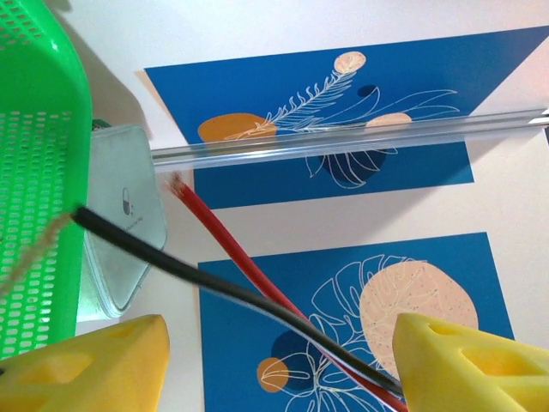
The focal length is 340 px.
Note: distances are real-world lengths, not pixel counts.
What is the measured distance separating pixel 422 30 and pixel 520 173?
47.4cm

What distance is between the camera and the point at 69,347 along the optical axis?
0.242 ft

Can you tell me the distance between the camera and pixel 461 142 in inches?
30.22

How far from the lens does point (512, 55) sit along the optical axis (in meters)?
0.551

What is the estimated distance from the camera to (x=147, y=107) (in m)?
0.578

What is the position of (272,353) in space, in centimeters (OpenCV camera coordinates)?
(-0.5, 28.7, 65.3)

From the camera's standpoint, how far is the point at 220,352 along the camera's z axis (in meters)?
0.654

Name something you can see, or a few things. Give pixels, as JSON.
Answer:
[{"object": "red cable", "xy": [225, 245]}]

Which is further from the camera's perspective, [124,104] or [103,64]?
[124,104]

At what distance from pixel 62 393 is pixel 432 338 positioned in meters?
0.074

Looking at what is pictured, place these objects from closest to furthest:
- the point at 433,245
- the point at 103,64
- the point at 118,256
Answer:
the point at 118,256
the point at 103,64
the point at 433,245

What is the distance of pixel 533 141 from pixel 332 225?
51.3 cm

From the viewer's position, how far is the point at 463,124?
0.745 m

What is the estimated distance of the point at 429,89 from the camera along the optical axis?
0.621 m

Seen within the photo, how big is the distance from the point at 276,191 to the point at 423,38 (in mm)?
393

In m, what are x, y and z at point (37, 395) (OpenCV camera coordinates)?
(-0.043, 0.034, 0.060)

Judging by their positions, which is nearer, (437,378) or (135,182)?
(437,378)

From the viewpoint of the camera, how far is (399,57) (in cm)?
52.3
